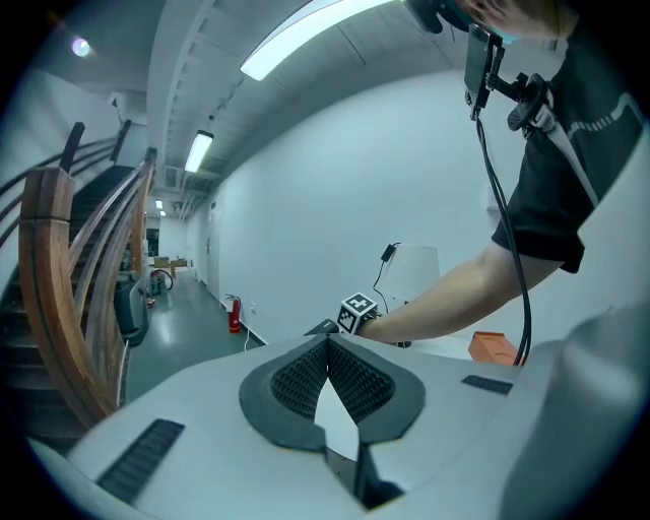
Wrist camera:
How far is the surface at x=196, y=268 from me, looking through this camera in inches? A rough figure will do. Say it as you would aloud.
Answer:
One hundred thirty-seven inches
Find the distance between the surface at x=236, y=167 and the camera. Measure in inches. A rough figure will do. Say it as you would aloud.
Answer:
Seventy-two inches
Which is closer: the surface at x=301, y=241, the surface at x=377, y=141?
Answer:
The surface at x=377, y=141
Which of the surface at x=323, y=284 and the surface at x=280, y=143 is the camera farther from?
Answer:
The surface at x=280, y=143
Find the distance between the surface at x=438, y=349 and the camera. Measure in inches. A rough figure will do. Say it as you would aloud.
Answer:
Seventeen inches
